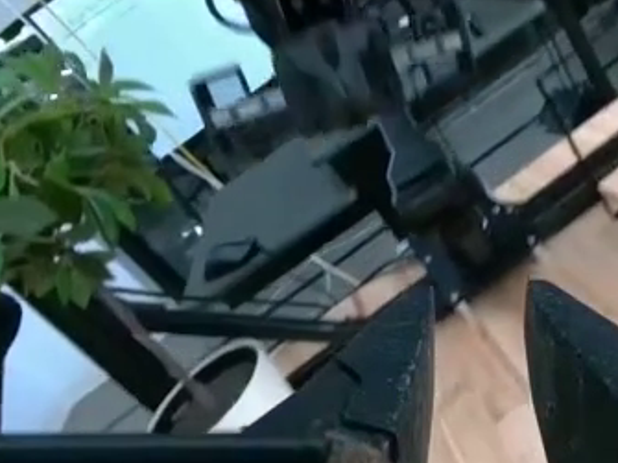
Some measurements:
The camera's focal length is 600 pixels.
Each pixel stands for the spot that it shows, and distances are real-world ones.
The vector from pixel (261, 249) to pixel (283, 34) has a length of 65.9 cm.
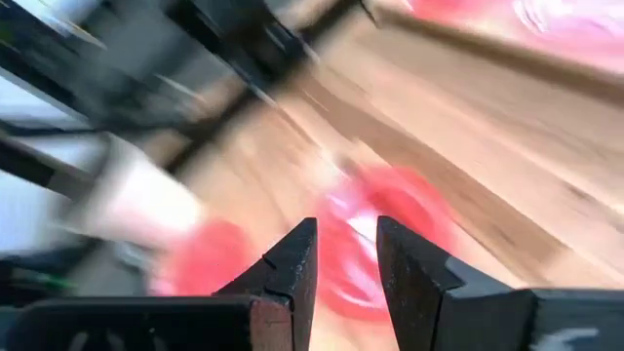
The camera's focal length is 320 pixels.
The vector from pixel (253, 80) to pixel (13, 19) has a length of 317.0 cm.
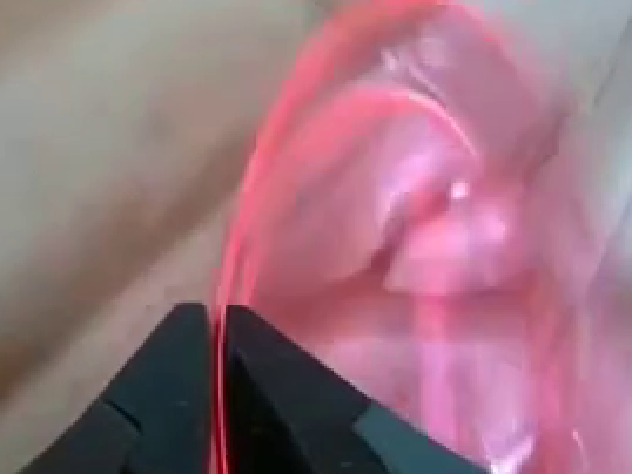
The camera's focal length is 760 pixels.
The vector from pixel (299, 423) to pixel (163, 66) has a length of 9.0 cm.
